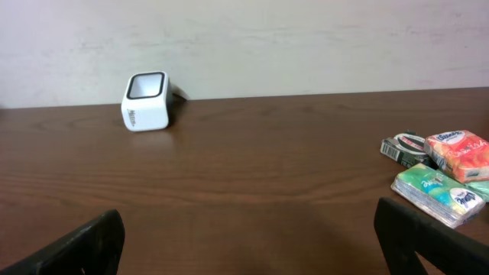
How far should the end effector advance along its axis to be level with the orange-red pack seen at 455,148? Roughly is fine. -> 20 cm
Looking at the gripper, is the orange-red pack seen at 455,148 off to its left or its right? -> right
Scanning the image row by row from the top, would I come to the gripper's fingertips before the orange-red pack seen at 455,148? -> no
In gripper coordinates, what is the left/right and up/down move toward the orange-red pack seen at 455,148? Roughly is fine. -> right by 27 cm, down by 7 cm
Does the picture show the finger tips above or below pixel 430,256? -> above
